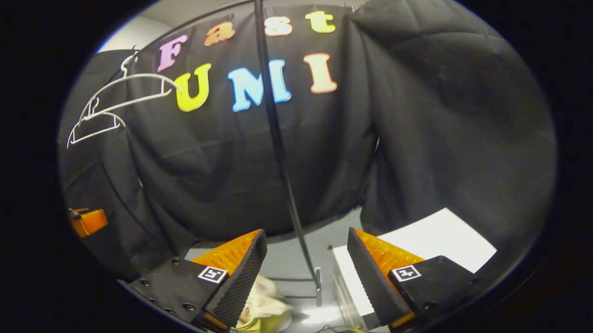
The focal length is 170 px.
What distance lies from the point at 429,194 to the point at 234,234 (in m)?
1.348

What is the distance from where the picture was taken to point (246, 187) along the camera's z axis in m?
1.106

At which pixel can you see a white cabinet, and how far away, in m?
(431,247), 0.351 m

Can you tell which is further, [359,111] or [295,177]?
[295,177]

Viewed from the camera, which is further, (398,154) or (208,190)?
(208,190)

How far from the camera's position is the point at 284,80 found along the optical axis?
877 millimetres

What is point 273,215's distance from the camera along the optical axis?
1.229 meters

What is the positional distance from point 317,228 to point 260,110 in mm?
1121

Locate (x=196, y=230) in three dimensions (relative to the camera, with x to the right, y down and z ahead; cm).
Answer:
(-81.8, 59.4, 109.3)

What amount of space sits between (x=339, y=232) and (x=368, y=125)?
94.7cm

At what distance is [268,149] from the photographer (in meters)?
1.031

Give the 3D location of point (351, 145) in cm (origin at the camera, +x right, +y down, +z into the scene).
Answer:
(37.6, -15.9, 109.3)

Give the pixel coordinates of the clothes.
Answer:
(264, 299)

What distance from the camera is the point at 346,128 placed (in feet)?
3.452

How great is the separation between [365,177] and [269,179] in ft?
2.407

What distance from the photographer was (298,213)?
4.187ft

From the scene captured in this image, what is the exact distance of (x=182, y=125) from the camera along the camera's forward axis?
0.872 m

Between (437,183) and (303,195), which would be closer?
(437,183)

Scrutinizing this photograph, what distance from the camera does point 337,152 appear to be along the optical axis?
3.707 ft
